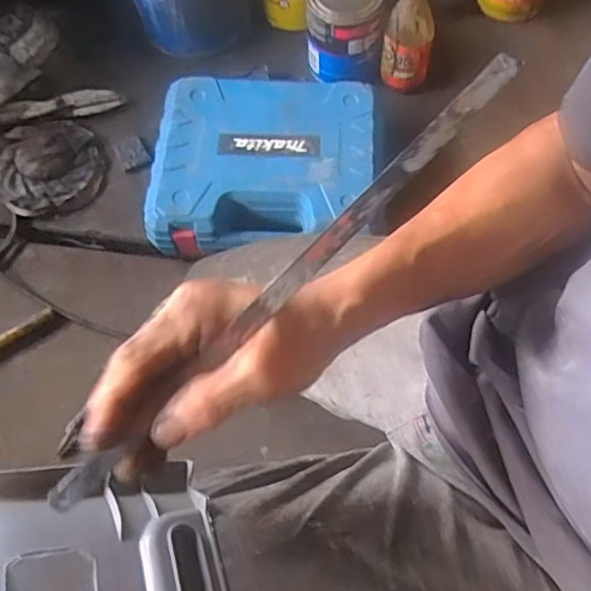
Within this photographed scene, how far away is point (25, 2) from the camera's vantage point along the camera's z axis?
90.1cm

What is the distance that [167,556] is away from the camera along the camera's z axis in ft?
1.047

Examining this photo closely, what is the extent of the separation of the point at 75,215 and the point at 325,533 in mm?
583

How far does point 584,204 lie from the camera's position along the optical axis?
39.1 cm

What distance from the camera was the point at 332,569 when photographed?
33.0cm

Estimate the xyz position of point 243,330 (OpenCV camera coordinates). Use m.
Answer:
(-0.024, 0.017, 0.292)

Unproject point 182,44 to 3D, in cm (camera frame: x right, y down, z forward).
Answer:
(-16.0, -35.6, 87.5)

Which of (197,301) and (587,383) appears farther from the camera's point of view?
(587,383)

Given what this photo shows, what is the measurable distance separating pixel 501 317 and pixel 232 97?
491 millimetres

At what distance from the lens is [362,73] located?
2.760 feet

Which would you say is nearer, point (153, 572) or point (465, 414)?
point (153, 572)

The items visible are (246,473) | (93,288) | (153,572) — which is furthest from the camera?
(93,288)

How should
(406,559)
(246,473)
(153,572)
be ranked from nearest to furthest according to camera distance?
(153,572) → (406,559) → (246,473)

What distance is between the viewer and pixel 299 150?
0.741 m

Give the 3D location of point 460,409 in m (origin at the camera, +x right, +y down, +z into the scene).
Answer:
(0.107, 0.074, 0.398)

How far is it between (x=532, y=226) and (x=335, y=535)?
0.219 m

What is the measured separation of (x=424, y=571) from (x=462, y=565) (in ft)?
0.075

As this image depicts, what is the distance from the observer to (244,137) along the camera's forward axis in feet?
2.452

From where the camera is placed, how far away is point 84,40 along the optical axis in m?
0.898

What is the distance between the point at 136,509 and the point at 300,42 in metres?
0.756

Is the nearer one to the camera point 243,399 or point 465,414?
point 243,399

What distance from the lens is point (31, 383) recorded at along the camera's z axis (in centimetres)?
71.4

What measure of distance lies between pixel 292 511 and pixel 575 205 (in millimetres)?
260
